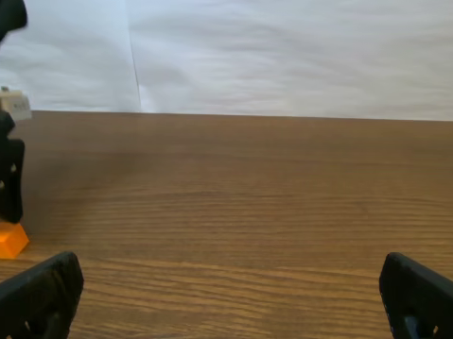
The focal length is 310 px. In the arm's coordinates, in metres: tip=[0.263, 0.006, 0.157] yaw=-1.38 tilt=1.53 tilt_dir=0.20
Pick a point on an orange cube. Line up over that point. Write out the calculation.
Orange cube: at (6, 240)
Where the gripper would land: below the image
Gap right in the image ≈ -0.228 m
Gap up in the image ≈ 0.153 m
Image right, in the arm's axes = (cos(yaw), sin(yaw)) = (cos(-1.38), sin(-1.38)) = (0.190, -0.982)
Image up, in the arm's axes = (-sin(yaw), cos(yaw)) = (0.982, 0.190)
Move = gap right × image right + gap up × image up = -0.228 × (0.190, -0.982) + 0.153 × (0.982, 0.190) = (0.107, 0.253) m
New position = tip + move = (0.263, 0.006) + (0.107, 0.253) = (0.370, 0.259) m
Distance to move = √(0.107² + 0.253²) = 0.275 m
Lined up already (within 0.02 m)? 0.275 ≥ 0.02, so no
